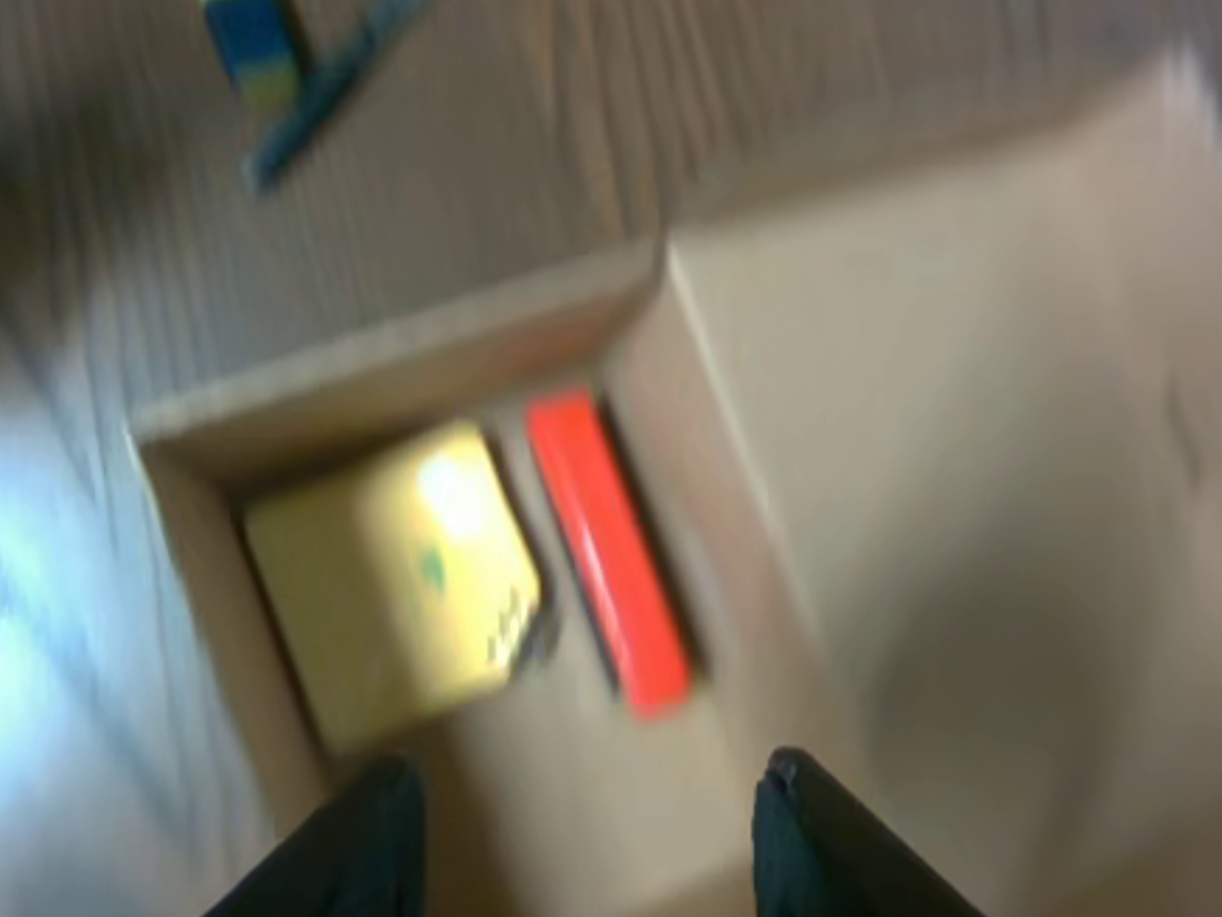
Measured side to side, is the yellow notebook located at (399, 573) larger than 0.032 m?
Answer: yes
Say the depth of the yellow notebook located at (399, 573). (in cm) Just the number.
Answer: 29.2
